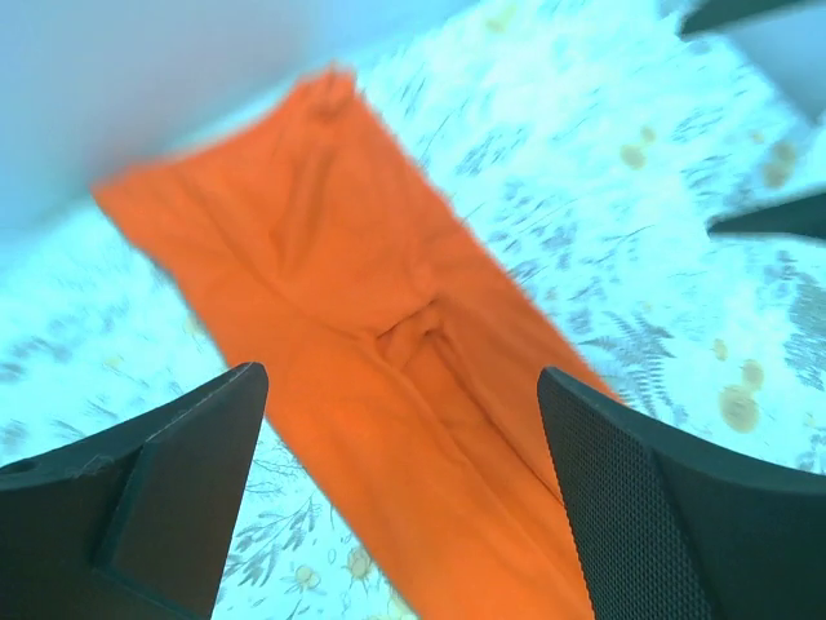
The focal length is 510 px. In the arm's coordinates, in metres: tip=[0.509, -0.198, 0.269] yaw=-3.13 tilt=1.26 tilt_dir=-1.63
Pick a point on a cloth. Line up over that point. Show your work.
Cloth: at (314, 251)
Spot straight below the gripper: (335, 456)
Gap right in the picture ≈ -0.025 m
Gap up in the picture ≈ 0.157 m
Picture right, in the arm's axes = (cos(yaw), sin(yaw)) = (cos(-3.13), sin(-3.13)) = (-1.000, -0.012)
Picture up, in the arm's axes = (-sin(yaw), cos(yaw)) = (0.012, -1.000)
Move = gap right × picture right + gap up × picture up = -0.025 × (-1.000, -0.012) + 0.157 × (0.012, -1.000) = (0.027, -0.157) m
Goal = tip + move = (0.509, -0.198) + (0.027, -0.157) = (0.536, -0.355) m
Length of the move = √(0.027² + (-0.157)²) = 0.159 m
Lined up to begin with (within 0.02 m)? 0.159 ≥ 0.02, so no
